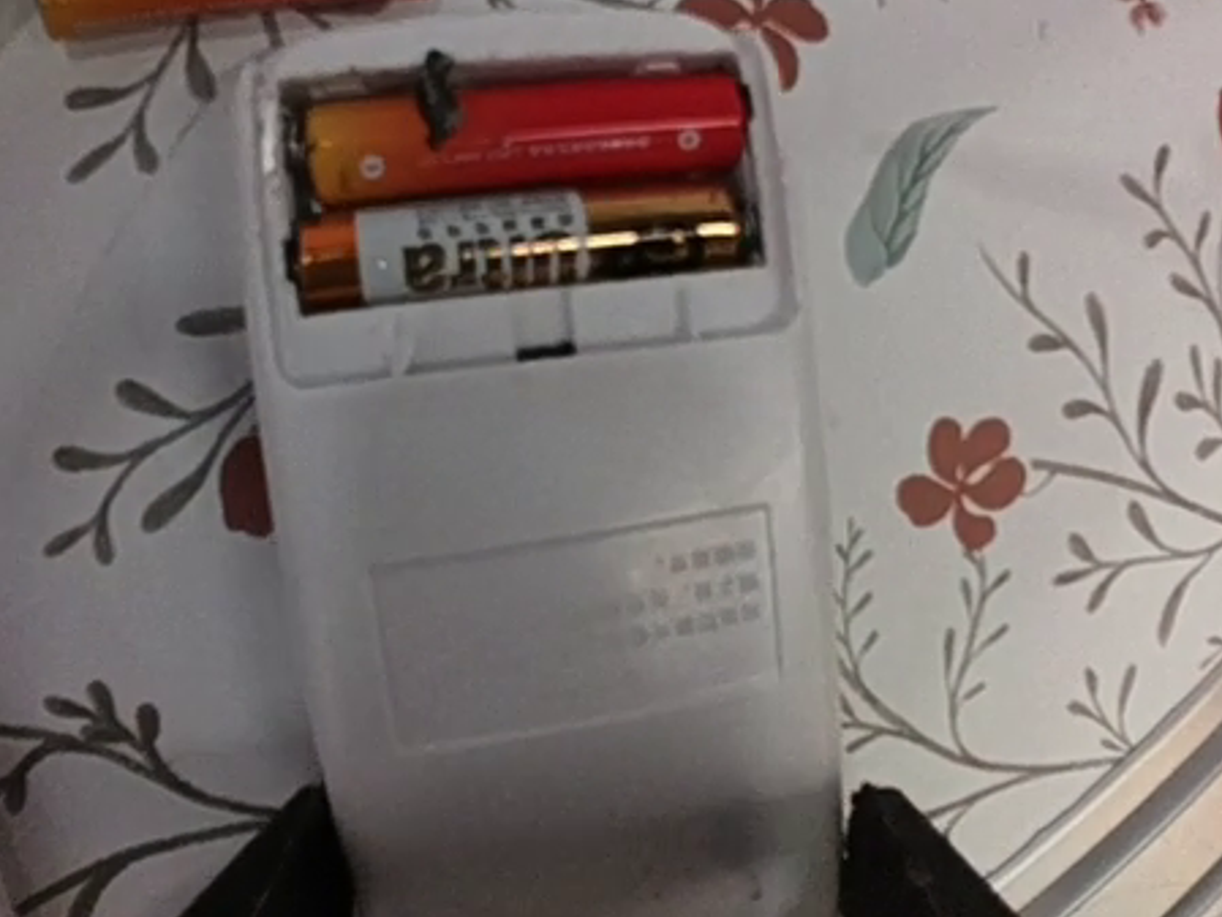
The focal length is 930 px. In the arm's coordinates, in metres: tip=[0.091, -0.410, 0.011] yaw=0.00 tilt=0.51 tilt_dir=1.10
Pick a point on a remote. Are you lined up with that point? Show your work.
Remote: pixel (551, 624)
Going straight down, the gripper lands at: (600, 835)
Offset right in the image ≈ -0.007 m
Offset up in the image ≈ 0.028 m
Image right, in the arm's axes = (cos(yaw), sin(yaw)) = (cos(0.00), sin(0.00)) = (1.000, 0.000)
Image up, in the arm's axes = (-sin(yaw), cos(yaw)) = (0.000, 1.000)
Move = offset right · image right + offset up · image up = -0.007 · (1.000, 0.000) + 0.028 · (0.000, 1.000) = (-0.007, 0.028) m
New position = tip + move = (0.091, -0.410) + (-0.007, 0.028) = (0.084, -0.382) m
Distance to move = √((-0.007)² + 0.028²) = 0.029 m
Lined up (within 0.02 m)? 0.029 ≥ 0.02, so no
